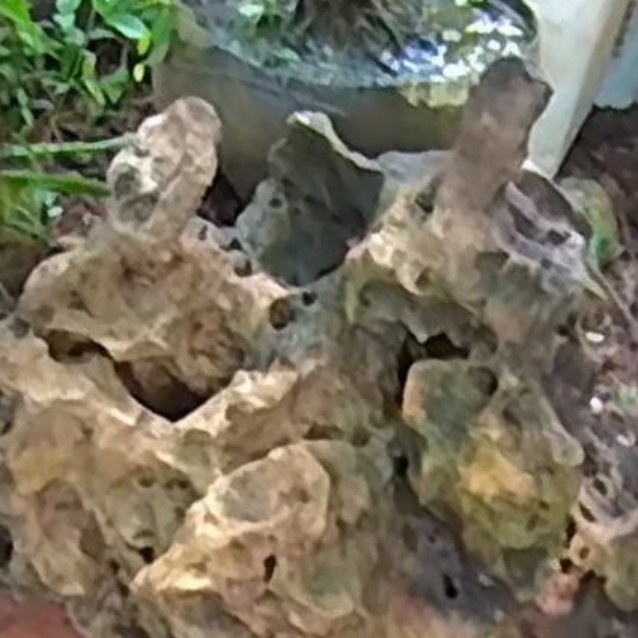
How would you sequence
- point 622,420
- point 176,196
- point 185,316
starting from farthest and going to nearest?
point 622,420 → point 185,316 → point 176,196

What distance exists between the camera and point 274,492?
50.2 cm

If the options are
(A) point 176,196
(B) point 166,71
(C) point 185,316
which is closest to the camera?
(A) point 176,196

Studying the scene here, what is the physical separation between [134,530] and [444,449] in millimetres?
145

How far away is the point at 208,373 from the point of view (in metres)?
0.581

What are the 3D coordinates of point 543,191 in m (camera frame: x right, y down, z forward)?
(0.113, -0.065, 0.605)

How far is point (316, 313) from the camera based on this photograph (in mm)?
576

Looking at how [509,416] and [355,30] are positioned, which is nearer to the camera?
[509,416]

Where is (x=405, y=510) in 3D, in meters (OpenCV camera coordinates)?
(0.039, 0.089, 0.570)

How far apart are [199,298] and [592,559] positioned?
22.1 cm

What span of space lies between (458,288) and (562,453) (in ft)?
0.287

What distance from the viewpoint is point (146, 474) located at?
532 millimetres

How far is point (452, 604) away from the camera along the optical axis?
585 millimetres

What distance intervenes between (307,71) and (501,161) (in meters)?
0.191

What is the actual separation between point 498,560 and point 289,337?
13.7 cm

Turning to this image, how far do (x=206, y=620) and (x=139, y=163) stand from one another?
0.658 ft

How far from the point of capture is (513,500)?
1.755ft

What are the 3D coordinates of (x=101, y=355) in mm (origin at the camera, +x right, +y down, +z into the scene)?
(-98, 17, 531)

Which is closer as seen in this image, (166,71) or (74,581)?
(74,581)

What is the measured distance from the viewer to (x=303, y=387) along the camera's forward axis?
56.2 cm

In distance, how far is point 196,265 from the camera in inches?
21.82

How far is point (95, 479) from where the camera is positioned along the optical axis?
1.746 feet
